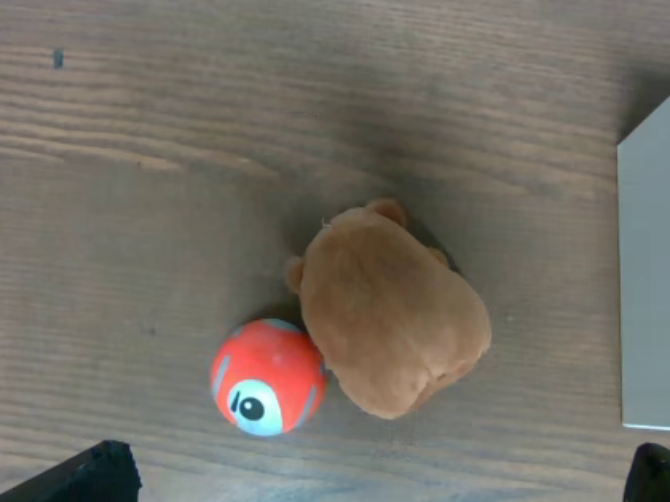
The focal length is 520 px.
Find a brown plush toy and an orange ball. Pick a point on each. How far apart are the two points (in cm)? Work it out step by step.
Brown plush toy: pixel (396, 319), depth ≈ 22.7 cm
Orange ball: pixel (268, 380), depth ≈ 24.5 cm
Offset in the image plane ≈ 6.7 cm
Depth offset = 24.5 - 22.7 = 1.8 cm
Distance = sqrt(offset in the image plane^2 + depth offset^2) = sqrt(6.7^2 + 1.8^2) = 6.9 cm
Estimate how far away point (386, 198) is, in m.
0.33
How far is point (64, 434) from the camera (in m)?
0.29
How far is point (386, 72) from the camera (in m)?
0.35
